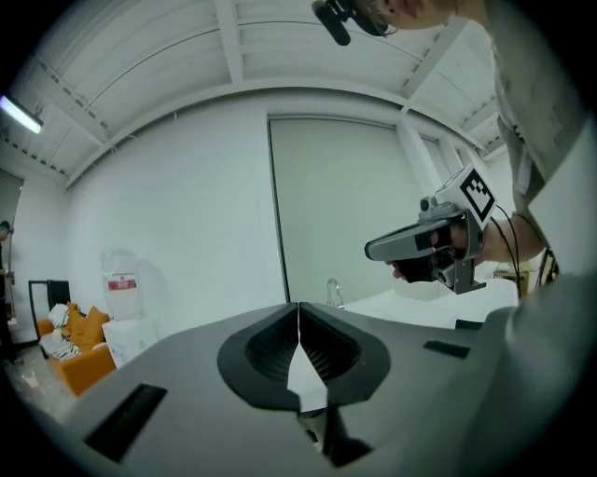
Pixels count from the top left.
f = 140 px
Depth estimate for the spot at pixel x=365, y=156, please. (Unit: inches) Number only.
47.4
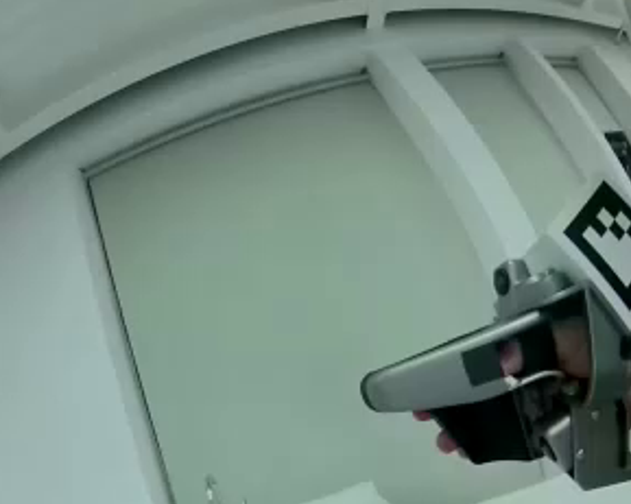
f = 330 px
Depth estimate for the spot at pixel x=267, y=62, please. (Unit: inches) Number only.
63.6
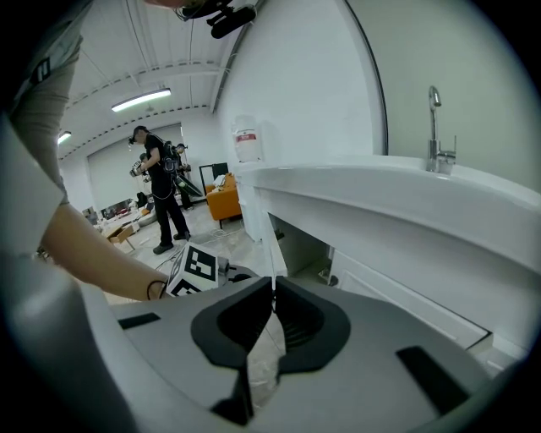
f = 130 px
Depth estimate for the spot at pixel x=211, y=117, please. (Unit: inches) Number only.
124.5
